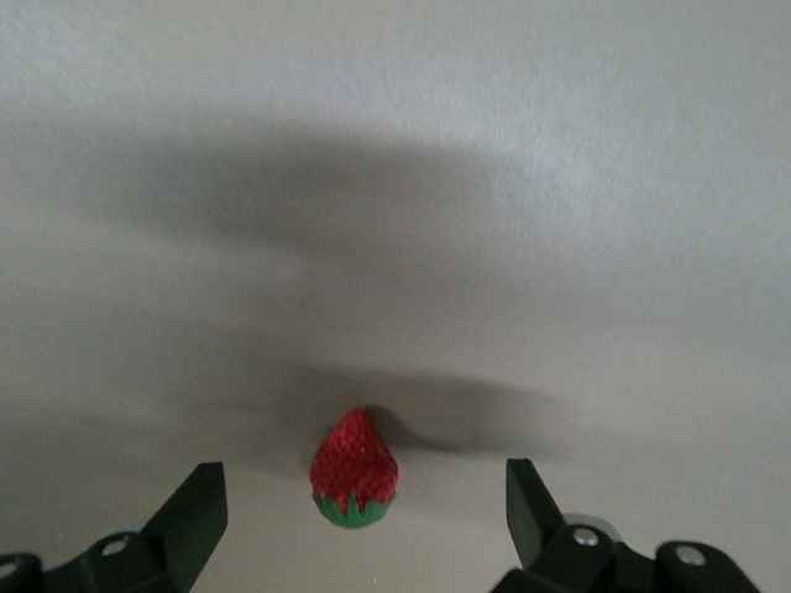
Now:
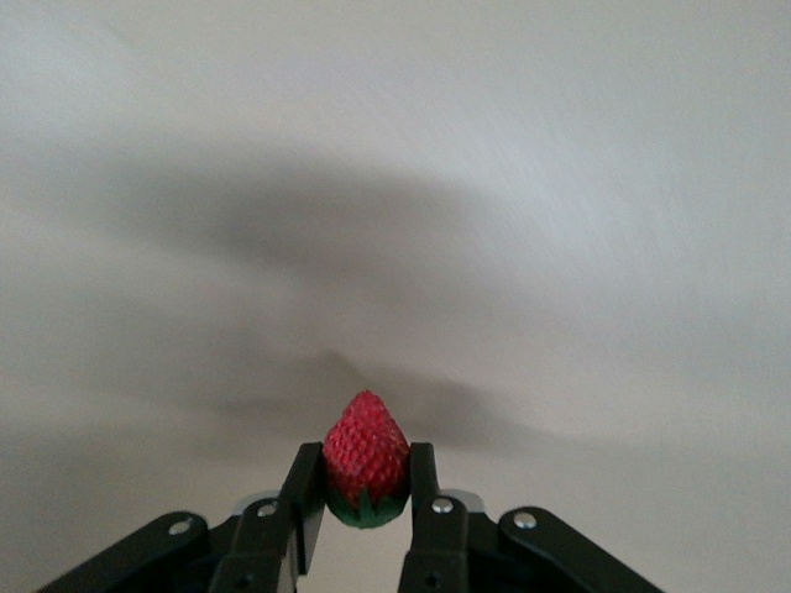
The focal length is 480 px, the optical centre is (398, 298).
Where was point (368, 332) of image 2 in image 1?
[208, 216]
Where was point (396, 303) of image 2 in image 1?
[235, 177]
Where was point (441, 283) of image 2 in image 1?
[286, 149]
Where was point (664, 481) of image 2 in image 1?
[569, 378]
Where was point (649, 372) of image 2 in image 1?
[543, 248]
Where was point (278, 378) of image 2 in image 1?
[113, 278]
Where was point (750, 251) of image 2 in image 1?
[655, 88]
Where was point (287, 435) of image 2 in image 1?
[133, 345]
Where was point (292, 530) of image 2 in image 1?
on the gripper
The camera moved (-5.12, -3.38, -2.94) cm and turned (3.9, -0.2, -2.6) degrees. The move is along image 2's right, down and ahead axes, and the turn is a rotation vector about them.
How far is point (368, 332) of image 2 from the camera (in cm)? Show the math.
In image 1: (208, 216)
Lens distortion: small
Without the rotation = (208, 216) rotated by (-3.9, 0.2, 2.6) degrees = (215, 241)
Parallax in x = 215 − 368 = -153 px
Pixels from centre = 215 − 398 = -183 px
Depth = (focal length × move right − pixels from centre × move ahead) ÷ parallax = (480 × (-5.12) − (-183) × (-2.94)) ÷ (-153) = (-2457.6 − 538.02) ÷ (-153) = -2995.62 ÷ (-153) = 19.6 cm
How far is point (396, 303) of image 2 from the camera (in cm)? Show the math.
In image 1: (235, 177)
Lens distortion: small
Without the rotation = (235, 177) rotated by (-3.9, 0.2, 2.6) degrees = (244, 204)
Parallax in x = 244 − 396 = -152 px
Pixels from centre = 244 − 398 = -154 px
Depth = (focal length × move right − pixels from centre × move ahead) ÷ parallax = (480 × (-5.12) − (-154) × (-2.94)) ÷ (-152) = (-2457.6 − 452.76) ÷ (-152) = -2910.36 ÷ (-152) = 19.1 cm
